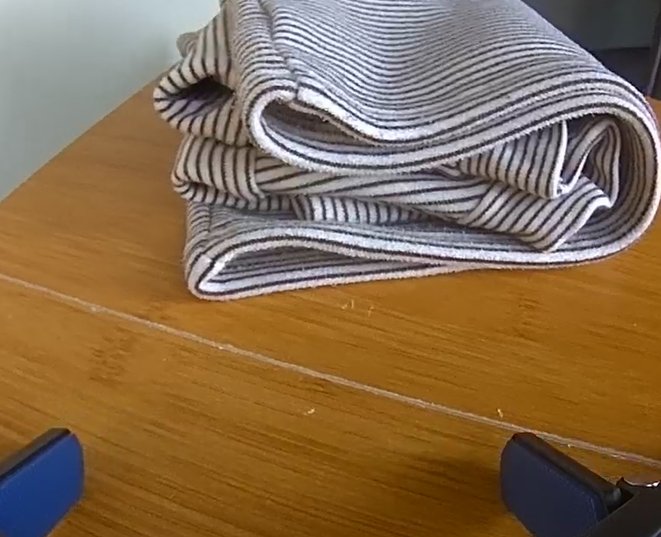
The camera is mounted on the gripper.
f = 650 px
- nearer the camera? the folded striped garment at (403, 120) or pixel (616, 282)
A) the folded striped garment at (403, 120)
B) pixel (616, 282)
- A
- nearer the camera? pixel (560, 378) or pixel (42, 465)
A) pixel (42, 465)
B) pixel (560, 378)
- A
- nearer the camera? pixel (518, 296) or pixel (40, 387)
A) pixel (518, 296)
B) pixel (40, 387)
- B
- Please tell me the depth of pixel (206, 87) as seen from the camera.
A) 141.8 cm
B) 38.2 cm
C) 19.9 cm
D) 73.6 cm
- C
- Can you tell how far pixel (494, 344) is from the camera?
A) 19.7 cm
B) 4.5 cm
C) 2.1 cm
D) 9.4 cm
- A
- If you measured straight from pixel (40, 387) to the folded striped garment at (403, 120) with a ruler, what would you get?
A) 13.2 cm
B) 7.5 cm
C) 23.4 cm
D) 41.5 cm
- A
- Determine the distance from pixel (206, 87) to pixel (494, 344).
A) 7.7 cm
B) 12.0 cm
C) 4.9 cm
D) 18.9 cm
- B
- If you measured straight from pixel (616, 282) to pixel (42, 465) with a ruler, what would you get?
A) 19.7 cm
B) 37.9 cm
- A
